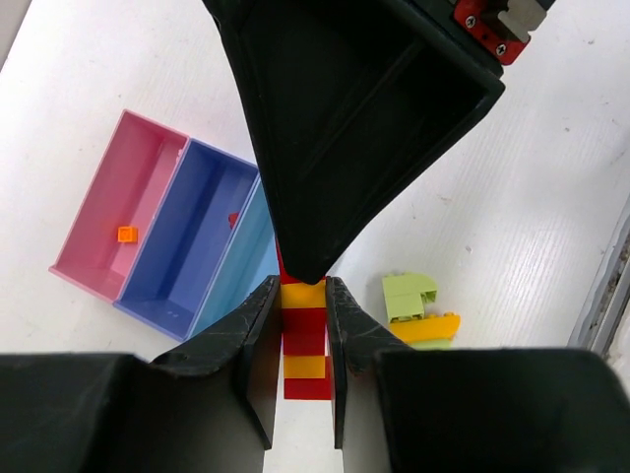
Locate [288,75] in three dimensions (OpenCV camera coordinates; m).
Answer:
(-0.007, -0.039, 0.089)

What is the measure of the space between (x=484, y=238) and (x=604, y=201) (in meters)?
0.116

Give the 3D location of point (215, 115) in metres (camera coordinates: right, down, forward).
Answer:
(-0.112, -0.138, 0.420)

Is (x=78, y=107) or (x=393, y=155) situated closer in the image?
(x=393, y=155)

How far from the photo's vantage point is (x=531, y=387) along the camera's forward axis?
1.25 inches

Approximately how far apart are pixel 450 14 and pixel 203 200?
35.4cm

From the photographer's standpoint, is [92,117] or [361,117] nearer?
[361,117]

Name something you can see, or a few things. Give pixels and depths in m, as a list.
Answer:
- pink bin [99, 188]: 0.365 m
- light blue bin [241, 267]: 0.383 m
- tiny orange brick [126, 234]: 0.409 m
- dark blue bin [188, 247]: 0.408 m

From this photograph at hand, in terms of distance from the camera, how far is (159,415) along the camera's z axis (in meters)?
0.035

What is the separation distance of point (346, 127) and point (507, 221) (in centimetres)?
32.7

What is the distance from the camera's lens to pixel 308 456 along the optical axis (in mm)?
374

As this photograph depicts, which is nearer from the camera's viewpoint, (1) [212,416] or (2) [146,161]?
(1) [212,416]

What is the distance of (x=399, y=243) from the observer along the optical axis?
38.4 centimetres

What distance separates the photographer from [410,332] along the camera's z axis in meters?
0.343

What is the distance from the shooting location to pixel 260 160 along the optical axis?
0.098 meters

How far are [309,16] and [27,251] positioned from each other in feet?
1.614

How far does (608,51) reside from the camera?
14.53 inches

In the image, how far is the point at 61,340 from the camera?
1.398ft
